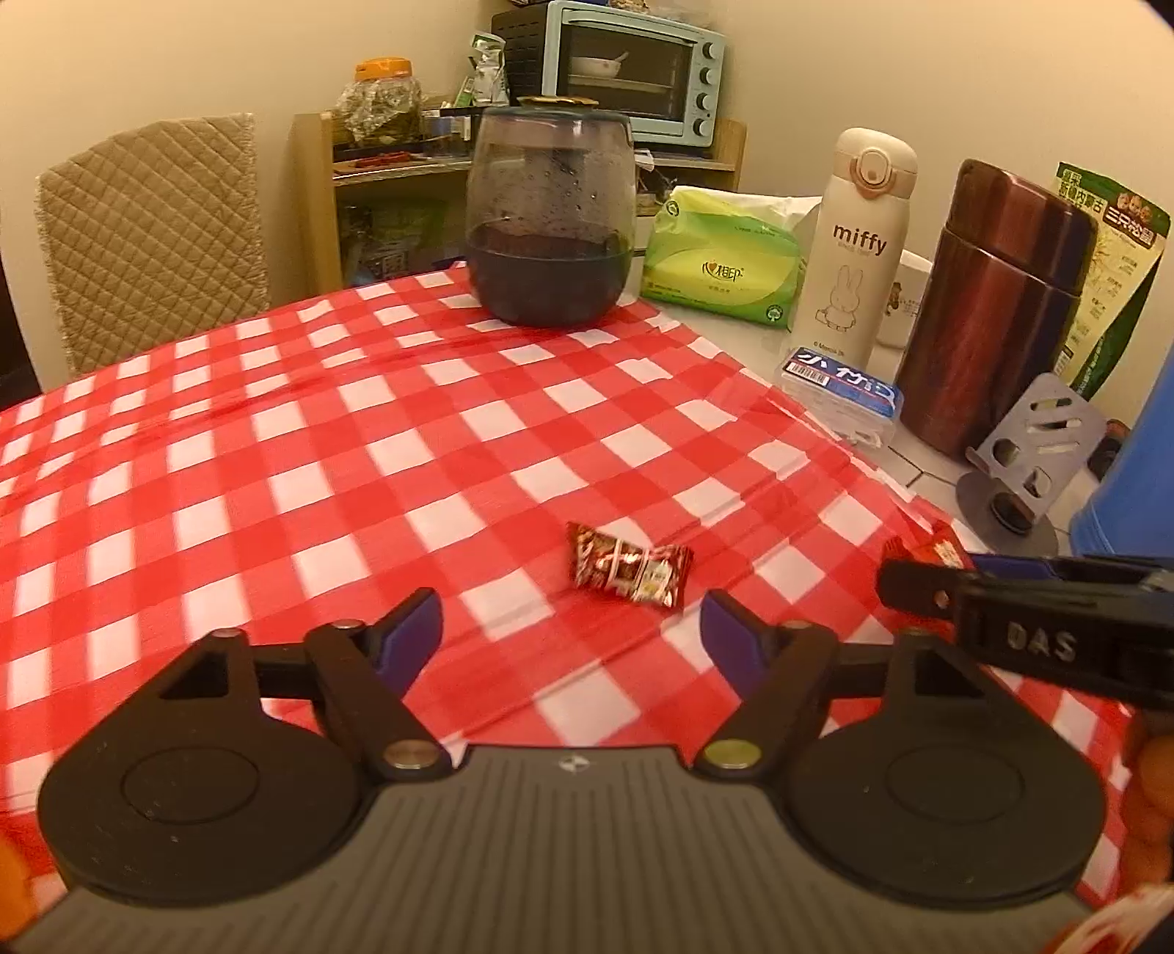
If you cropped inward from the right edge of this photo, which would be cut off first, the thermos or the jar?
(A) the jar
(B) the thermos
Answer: B
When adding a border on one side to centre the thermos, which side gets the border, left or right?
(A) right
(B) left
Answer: A
